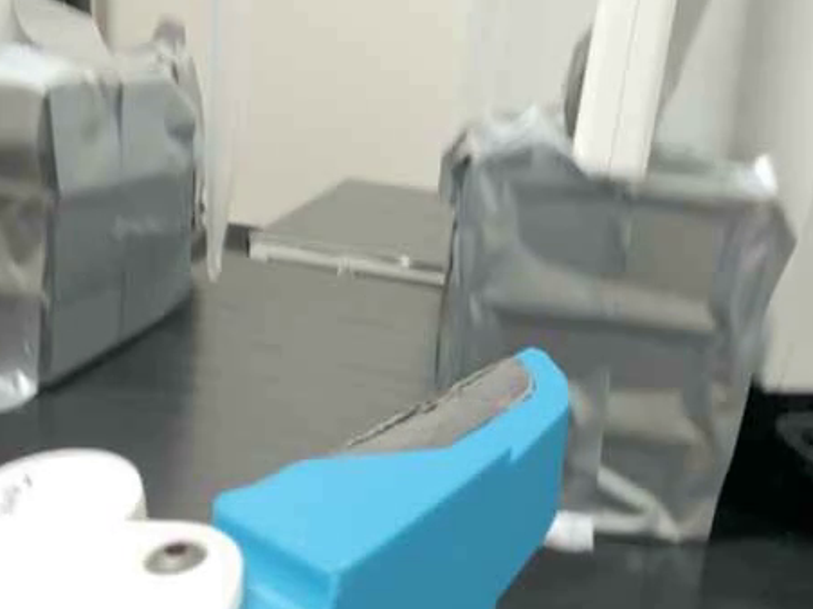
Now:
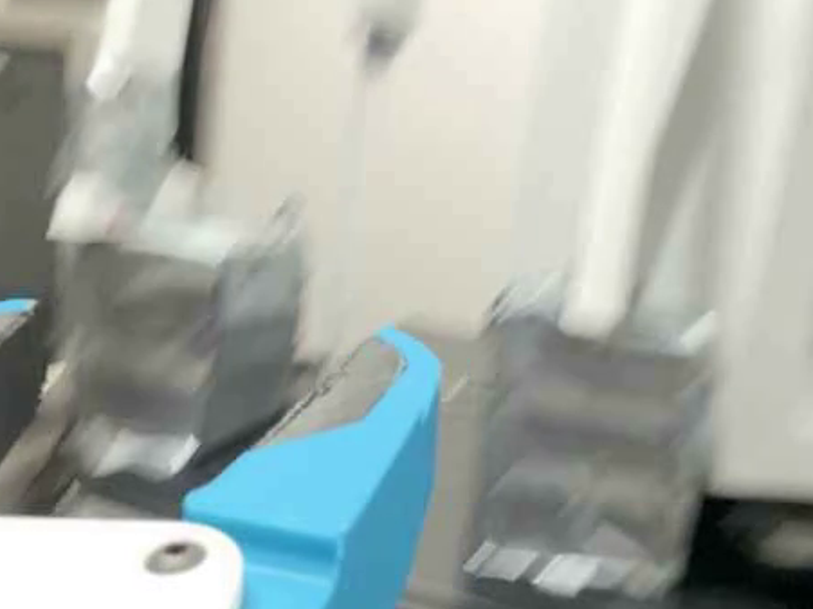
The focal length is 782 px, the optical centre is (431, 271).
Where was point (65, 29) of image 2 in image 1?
out of view
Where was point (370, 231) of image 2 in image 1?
[303, 82]
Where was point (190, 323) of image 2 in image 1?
[14, 189]
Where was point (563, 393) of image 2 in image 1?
[569, 269]
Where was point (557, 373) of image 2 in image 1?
[561, 240]
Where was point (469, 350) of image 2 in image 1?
[423, 213]
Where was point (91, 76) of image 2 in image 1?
out of view
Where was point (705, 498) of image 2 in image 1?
[755, 396]
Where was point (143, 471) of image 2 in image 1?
out of view
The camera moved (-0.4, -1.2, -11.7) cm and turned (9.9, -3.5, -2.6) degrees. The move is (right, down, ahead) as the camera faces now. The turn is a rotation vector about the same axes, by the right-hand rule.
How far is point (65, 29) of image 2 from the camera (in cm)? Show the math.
Match in image 1: out of view, so can't triangulate
Depth by eye ≈ 42.3 cm
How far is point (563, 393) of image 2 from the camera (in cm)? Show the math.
Match in image 1: (569, 269)
Lens distortion: small
With the camera's turn undone = (569, 269) rotated by (-9.9, 3.5, 2.6) degrees = (618, 414)
Disparity in x = 618 - 563 = 55 px
Pixels from centre = 618 - 431 = 187 px
Depth = (focal length · move right - pixels from centre · move ahead) / disparity = (782 · (-0.4) - 187 · (-11.7)) / 55 = (-312.8 - (-2187.9)) / 55 = 1875.1 / 55 = 34.1 cm
